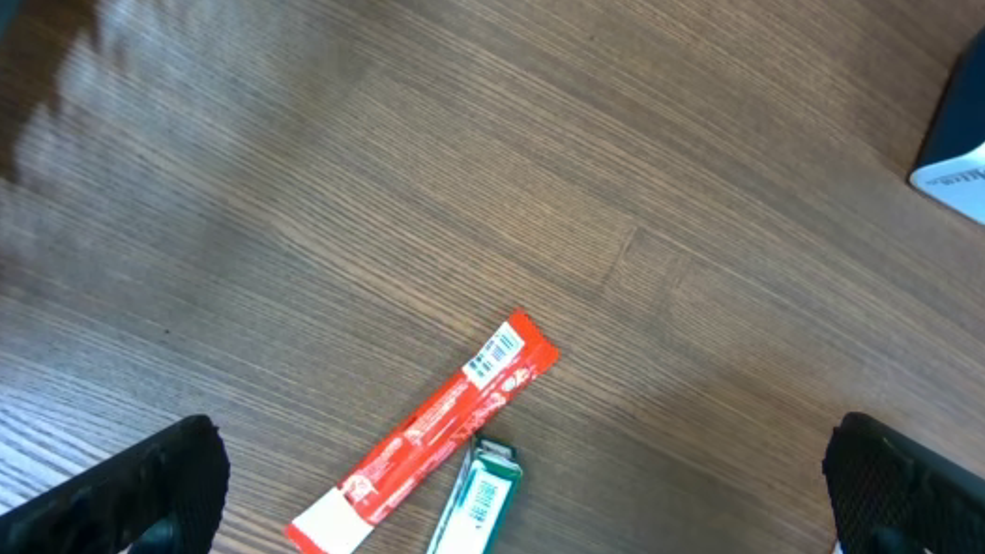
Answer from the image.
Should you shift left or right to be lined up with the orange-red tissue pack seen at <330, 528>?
left
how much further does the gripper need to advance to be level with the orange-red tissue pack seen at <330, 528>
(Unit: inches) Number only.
5.2
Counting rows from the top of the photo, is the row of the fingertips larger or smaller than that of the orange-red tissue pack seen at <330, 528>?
smaller
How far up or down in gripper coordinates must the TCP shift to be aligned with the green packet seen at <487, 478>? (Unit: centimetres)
15.4 down
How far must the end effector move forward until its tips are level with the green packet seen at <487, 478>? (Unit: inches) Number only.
5.2
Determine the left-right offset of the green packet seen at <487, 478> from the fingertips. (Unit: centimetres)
1.9 to the left
